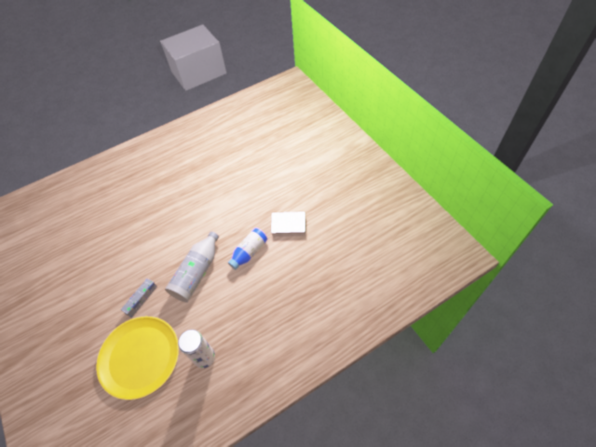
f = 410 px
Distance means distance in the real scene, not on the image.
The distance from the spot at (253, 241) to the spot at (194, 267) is 170 mm.
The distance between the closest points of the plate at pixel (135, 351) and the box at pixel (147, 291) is 10 mm.
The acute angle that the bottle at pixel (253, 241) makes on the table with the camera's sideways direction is 53°.
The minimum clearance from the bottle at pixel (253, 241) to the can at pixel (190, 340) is 206 mm.
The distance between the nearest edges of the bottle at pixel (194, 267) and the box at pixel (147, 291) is 45 mm.
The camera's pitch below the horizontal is 57°.
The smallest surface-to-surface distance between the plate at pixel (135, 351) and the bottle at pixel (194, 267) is 65 mm.
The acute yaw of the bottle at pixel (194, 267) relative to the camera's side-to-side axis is 66°.
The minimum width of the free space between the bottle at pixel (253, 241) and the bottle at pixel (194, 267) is 41 mm.
